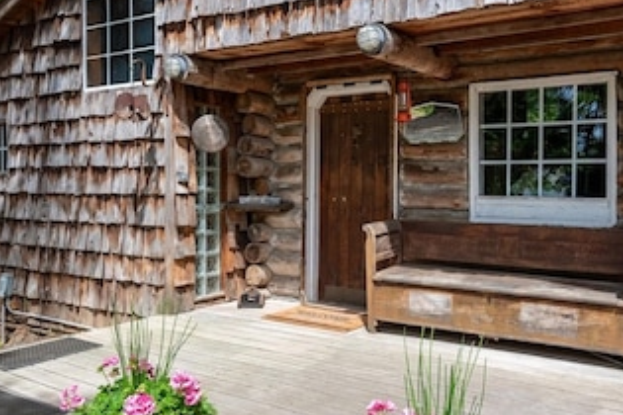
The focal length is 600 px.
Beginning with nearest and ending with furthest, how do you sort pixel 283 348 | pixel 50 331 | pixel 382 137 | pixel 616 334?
pixel 616 334, pixel 283 348, pixel 382 137, pixel 50 331

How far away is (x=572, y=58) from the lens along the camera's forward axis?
179 inches

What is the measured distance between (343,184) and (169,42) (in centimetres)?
206

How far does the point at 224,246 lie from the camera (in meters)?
6.22

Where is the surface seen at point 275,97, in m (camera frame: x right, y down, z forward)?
(-0.35, -1.14, 6.30)

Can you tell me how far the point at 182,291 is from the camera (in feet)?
18.6

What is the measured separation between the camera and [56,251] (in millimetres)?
6710

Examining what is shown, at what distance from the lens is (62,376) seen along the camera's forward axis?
398cm

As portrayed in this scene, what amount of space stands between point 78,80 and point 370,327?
398 centimetres

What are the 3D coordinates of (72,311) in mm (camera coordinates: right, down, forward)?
(-2495, 1094, 6565)

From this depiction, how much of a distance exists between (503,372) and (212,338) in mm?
2236

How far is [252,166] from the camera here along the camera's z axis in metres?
6.11

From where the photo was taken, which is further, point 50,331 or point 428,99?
point 50,331

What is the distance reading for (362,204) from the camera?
5744 millimetres

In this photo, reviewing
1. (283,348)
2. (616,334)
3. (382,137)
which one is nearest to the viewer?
(616,334)

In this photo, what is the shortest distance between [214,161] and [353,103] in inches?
59.5

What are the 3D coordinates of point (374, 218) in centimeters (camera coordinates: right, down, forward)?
(61, 10, 566)

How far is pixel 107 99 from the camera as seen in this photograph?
6120 millimetres

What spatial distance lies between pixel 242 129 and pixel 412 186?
1.91 metres

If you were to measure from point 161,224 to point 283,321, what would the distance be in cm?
142

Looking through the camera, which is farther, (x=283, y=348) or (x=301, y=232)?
(x=301, y=232)

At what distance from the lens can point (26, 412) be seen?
3.36 metres

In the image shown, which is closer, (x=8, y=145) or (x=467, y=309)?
(x=467, y=309)
